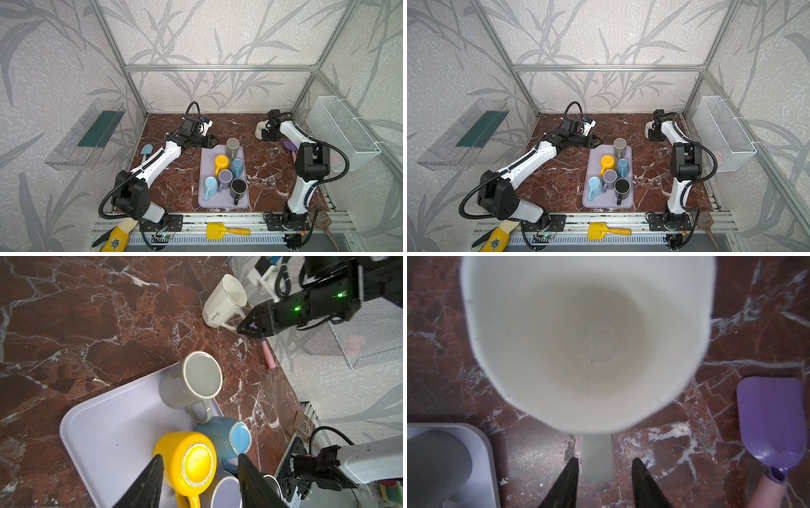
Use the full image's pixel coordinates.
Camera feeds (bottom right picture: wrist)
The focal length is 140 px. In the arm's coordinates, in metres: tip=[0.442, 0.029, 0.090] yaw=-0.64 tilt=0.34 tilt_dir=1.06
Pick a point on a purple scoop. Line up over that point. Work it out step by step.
Purple scoop: pixel (771, 422)
Spot straight below the gripper: (604, 419)
Gap right in the picture ~ 0.172 m
Gap up in the picture ~ 0.007 m (as if seen from straight overhead; perspective puts the point's pixel below the landing spot)
Picture right, in the arm's axes = (cos(yaw), sin(yaw)) = (cos(-0.64), sin(-0.64)) = (0.802, -0.597)
Picture up, in the arm's axes = (-sin(yaw), cos(yaw)) = (0.597, 0.802)
Move = gap right * picture right + gap up * picture up = 0.172 * (0.802, -0.597) + 0.007 * (0.597, 0.802) = (0.142, -0.097) m
Target = tip + move = (0.442, 0.029) + (0.142, -0.097) = (0.584, -0.068) m
Distance to move = sqrt(0.142**2 + (-0.097)**2) = 0.172 m
Already lined up (within 0.02 m)? 0.172 >= 0.02, so no
